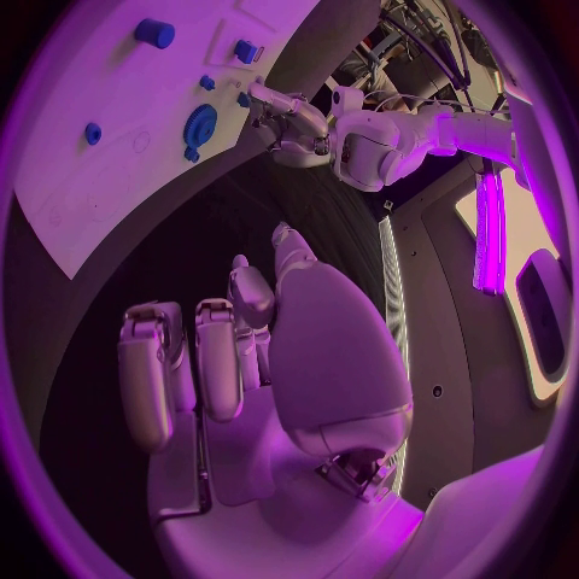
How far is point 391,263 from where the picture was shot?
72.63 inches

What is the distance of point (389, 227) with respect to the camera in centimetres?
233.4

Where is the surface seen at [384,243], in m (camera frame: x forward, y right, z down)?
(2.208, 1.542, -0.572)

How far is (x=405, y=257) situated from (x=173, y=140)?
2262 mm

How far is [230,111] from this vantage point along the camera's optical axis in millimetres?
218

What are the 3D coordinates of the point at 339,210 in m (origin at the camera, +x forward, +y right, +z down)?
(1.617, 0.593, -0.678)

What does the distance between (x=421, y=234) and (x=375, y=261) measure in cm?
73.3

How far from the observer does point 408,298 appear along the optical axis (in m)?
1.368

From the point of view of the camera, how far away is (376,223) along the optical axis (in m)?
2.658

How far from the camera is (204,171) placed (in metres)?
0.306

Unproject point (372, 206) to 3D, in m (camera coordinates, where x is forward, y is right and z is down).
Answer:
(2.595, 1.608, -1.210)

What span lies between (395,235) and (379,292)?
3.484ft

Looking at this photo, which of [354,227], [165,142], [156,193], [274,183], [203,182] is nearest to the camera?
[165,142]

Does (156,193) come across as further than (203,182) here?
No

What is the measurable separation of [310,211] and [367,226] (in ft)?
4.624

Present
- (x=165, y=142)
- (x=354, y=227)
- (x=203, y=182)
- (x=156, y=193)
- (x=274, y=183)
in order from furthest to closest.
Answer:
(x=354, y=227), (x=274, y=183), (x=203, y=182), (x=156, y=193), (x=165, y=142)

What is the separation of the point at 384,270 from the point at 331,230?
1100 millimetres

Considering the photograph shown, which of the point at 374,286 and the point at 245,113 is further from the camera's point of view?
the point at 374,286

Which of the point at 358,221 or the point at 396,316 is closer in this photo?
the point at 396,316

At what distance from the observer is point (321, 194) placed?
1450 millimetres

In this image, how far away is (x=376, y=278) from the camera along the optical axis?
168.1cm

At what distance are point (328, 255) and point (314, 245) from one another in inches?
5.85

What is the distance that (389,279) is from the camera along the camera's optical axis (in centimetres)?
173.4
